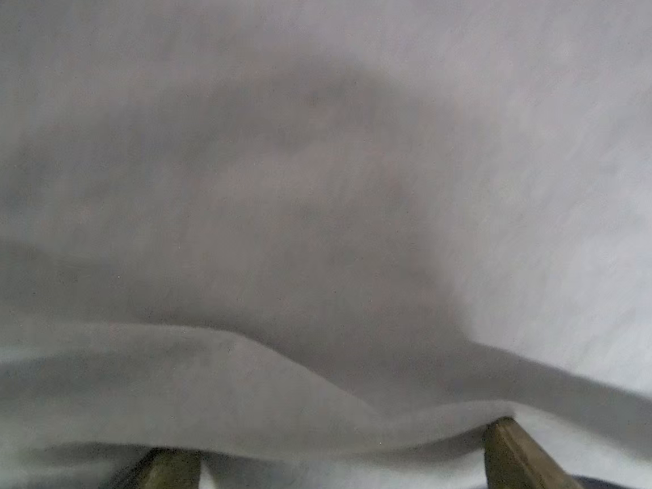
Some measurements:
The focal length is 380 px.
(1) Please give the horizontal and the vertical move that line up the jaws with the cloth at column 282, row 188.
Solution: Left by 0.5 inches and up by 2.3 inches
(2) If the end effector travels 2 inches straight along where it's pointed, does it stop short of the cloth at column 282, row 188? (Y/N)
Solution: N
